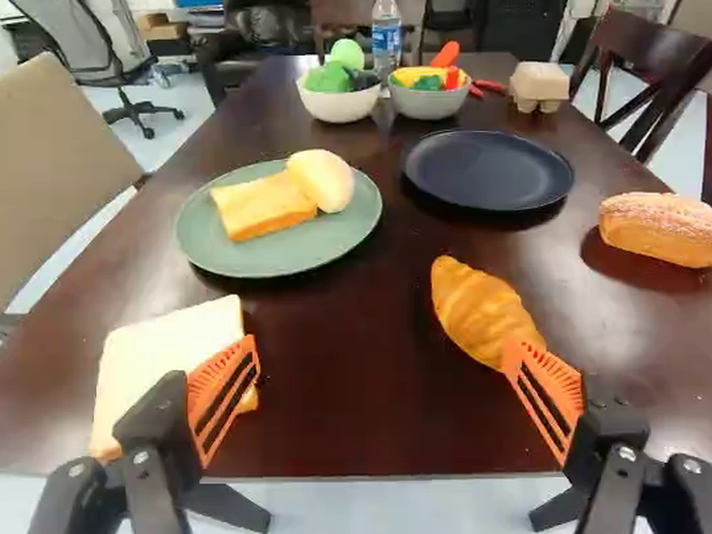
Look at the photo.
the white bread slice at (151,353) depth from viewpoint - 271 mm.
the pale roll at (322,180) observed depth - 399 mm.
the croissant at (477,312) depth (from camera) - 252 mm.
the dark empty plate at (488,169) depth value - 491 mm.
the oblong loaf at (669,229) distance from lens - 307 mm.
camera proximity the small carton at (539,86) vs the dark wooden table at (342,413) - The dark wooden table.
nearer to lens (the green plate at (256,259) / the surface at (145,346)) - The surface at (145,346).
